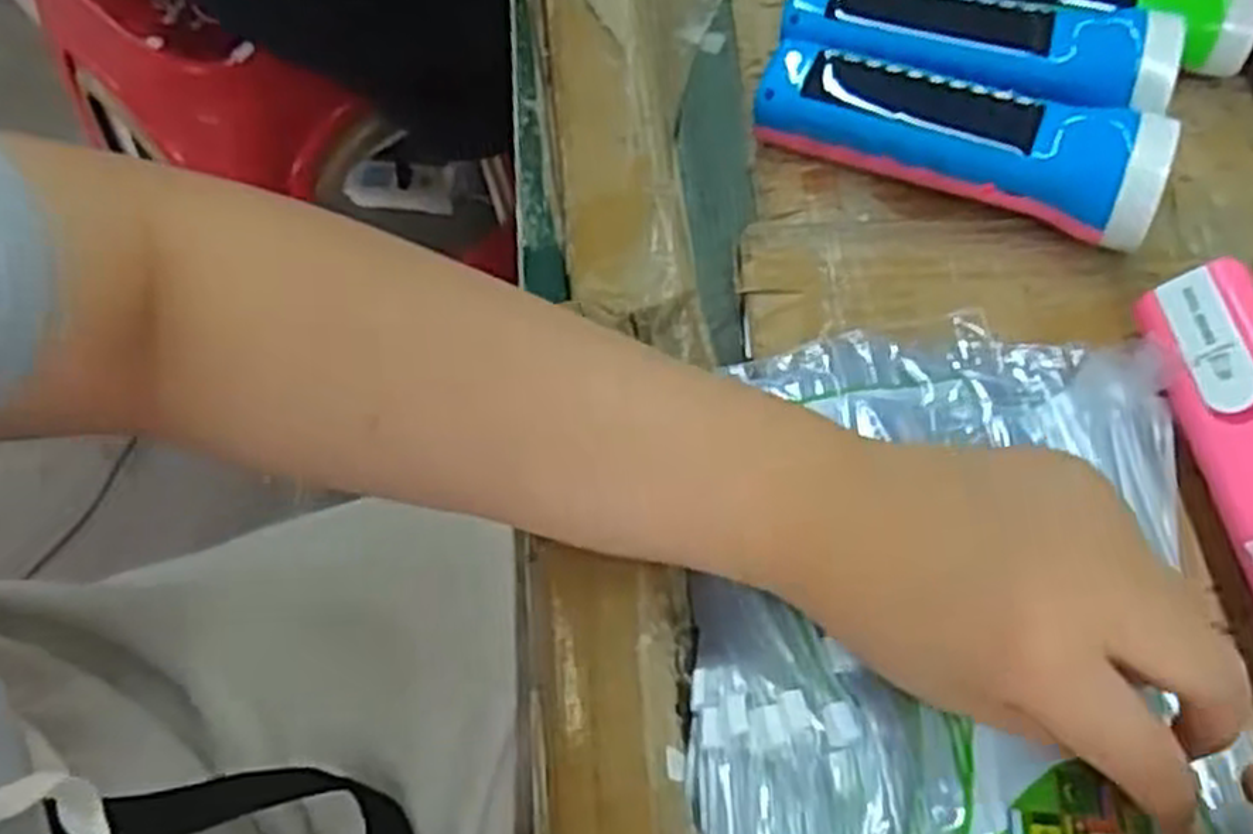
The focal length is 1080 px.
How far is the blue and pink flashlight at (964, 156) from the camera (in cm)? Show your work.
Edge pixels: (751, 106), (1164, 190)
Real span ≈ 16.5 cm
Apparent span = sqrt((1164 - 751)^2 + (190 - 106)^2) = 421 px
Distance = focal length * real span / apparent span = 1080 * 16.5 / 421 = 42.3 cm
